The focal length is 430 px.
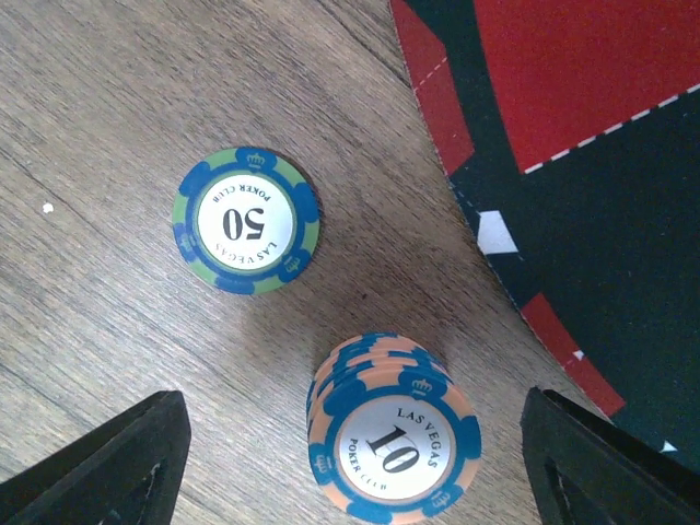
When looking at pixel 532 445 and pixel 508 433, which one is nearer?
pixel 532 445

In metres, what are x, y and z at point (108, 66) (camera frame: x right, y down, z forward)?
(-0.063, -0.052, 0.111)

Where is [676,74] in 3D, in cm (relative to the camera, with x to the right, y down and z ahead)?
(8.4, -4.8, 10.8)

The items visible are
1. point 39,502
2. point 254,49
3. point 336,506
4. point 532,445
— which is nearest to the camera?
point 39,502

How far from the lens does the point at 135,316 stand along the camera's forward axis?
0.124 meters

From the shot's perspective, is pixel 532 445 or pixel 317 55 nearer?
pixel 532 445

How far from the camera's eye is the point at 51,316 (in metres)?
0.124

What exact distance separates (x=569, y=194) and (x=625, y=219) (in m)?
0.017

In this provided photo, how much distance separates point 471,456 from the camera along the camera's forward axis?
0.098 m

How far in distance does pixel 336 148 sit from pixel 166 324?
70mm

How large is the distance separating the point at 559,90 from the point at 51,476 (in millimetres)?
131

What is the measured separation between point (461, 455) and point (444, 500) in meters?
0.012

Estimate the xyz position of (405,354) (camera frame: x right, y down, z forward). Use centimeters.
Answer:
(1.4, 2.3, 10.4)

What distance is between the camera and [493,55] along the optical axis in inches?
4.23

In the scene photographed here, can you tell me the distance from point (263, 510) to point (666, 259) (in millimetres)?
142

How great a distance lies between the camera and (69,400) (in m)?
0.129

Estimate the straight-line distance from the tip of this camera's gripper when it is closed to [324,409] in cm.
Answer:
0.7

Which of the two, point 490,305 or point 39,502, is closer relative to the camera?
point 39,502

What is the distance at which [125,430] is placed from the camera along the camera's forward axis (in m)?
0.072

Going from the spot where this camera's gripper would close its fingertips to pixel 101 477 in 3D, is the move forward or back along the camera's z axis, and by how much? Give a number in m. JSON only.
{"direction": "back", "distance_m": 0.031}

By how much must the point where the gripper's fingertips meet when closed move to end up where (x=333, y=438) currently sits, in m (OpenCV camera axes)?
(-0.005, 0.005, 0.001)

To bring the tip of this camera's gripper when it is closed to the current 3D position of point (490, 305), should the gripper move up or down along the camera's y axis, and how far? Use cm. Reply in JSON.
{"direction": "up", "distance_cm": 2.2}

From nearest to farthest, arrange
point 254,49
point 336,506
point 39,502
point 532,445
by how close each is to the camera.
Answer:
point 39,502
point 532,445
point 254,49
point 336,506

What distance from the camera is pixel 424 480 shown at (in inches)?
3.88

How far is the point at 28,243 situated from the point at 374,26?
0.113 m

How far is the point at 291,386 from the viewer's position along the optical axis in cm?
12.7

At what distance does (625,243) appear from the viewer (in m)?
0.116
